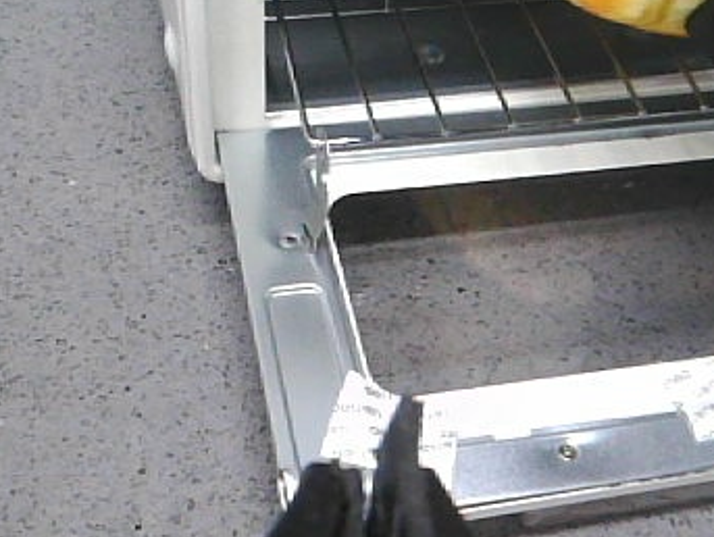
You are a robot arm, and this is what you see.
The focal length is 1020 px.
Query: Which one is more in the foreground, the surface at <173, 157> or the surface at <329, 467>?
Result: the surface at <329, 467>
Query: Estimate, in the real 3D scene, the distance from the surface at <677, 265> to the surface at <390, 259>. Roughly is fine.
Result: 11 centimeters
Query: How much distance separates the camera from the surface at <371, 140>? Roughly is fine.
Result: 37 centimeters
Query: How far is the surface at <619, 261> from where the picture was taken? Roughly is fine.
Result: 39 centimeters
